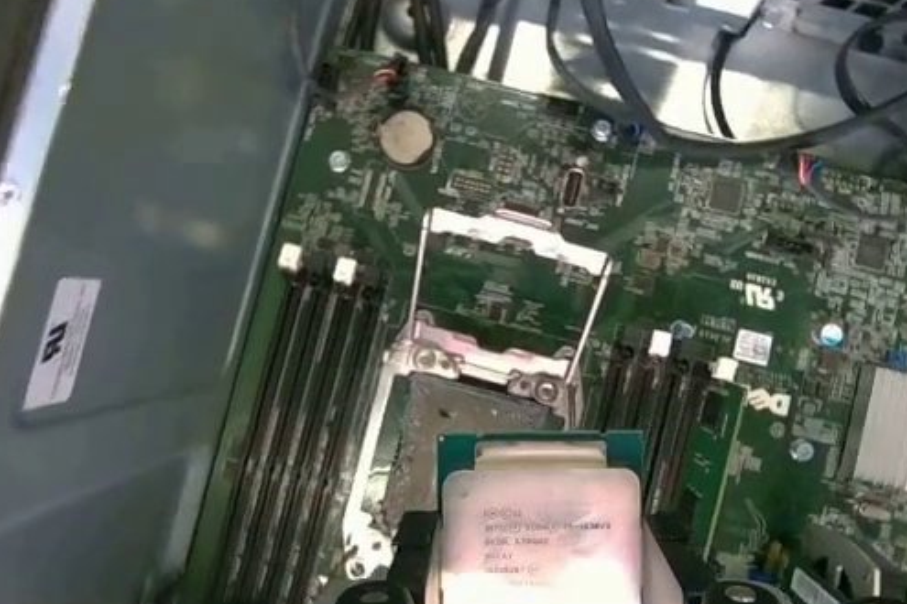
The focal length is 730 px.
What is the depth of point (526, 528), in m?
0.155
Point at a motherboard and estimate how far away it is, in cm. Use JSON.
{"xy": [825, 370], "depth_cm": 26.9}
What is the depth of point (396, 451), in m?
0.266
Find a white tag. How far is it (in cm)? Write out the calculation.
Location: (76, 297)
Opposite edges: (45, 405), (79, 279)
Size in the image = √((79 - 45)² + (405 - 279)²) = 131 px
Actual size ≈ 3.0 cm
Distance from the camera = focal length × actual size / size in the image = 730 × 3.0 / 131 = 16.7 cm
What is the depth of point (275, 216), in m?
0.276
